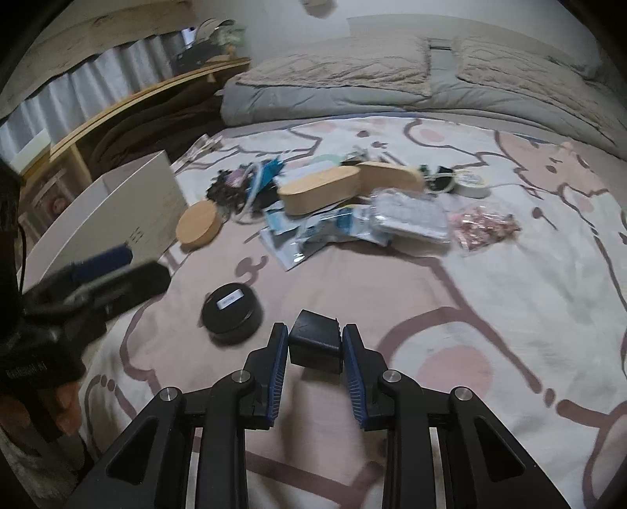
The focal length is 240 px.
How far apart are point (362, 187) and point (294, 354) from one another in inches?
8.15

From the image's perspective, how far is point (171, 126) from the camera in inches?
22.88

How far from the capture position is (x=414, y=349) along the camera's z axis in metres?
0.13

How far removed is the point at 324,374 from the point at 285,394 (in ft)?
0.09

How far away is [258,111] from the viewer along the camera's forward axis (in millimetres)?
712

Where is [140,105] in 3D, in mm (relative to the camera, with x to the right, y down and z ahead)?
(-619, -580, 534)

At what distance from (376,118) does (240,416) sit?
50.1 cm

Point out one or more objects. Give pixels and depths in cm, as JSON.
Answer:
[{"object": "tin", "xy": [231, 313], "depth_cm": 17.0}, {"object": "pink cartoon bedspread", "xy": [451, 313], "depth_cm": 14.3}, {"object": "small black box", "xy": [314, 347], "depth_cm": 11.1}]

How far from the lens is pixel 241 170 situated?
0.34 metres

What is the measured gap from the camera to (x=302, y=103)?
0.66 metres

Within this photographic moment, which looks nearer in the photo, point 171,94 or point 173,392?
point 173,392

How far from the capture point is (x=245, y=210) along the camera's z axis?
271 millimetres

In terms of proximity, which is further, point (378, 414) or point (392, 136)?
point (392, 136)

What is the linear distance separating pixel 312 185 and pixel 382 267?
104 mm

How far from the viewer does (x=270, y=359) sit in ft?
0.29

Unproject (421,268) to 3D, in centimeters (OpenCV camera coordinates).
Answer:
(8.2, -0.1, 17.6)

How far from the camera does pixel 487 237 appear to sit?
6.90 inches

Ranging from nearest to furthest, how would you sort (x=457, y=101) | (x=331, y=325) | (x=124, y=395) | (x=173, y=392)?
(x=173, y=392), (x=331, y=325), (x=124, y=395), (x=457, y=101)
